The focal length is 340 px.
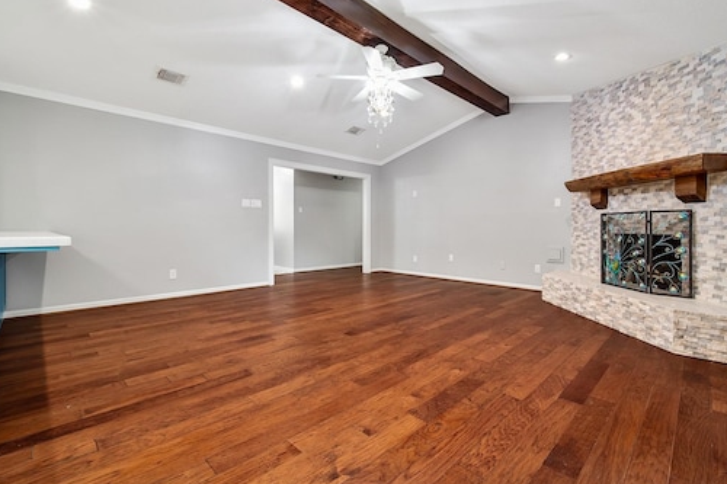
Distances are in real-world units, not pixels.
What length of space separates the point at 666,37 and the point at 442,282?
4.13 meters

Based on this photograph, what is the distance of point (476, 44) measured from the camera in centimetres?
345

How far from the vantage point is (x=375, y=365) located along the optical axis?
2.41 m

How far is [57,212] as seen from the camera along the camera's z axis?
12.8 feet

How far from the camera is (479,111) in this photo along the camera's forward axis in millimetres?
5593

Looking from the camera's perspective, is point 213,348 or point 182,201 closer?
point 213,348

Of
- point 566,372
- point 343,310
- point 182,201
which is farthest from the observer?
point 182,201

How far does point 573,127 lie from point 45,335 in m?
6.30

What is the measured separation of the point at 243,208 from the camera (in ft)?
17.6

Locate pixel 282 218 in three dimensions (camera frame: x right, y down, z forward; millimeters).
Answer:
(-1763, -532, 7642)

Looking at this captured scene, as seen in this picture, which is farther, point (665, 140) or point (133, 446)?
point (665, 140)

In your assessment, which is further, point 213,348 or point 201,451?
point 213,348

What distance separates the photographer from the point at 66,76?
11.7 ft

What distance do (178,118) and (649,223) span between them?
225 inches

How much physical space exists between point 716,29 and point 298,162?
17.2ft

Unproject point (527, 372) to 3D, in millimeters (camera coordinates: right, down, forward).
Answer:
(1102, 871, 2262)

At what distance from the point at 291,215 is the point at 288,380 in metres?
5.49

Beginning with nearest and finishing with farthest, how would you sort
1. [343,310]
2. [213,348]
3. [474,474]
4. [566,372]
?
[474,474] < [566,372] < [213,348] < [343,310]

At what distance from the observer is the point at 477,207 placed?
5726 millimetres

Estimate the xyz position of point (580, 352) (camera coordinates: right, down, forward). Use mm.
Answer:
(1707, 859, 2621)

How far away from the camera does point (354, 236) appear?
333 inches

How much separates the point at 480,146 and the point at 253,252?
13.6 ft

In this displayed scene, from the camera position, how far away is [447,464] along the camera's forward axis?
1.41 m
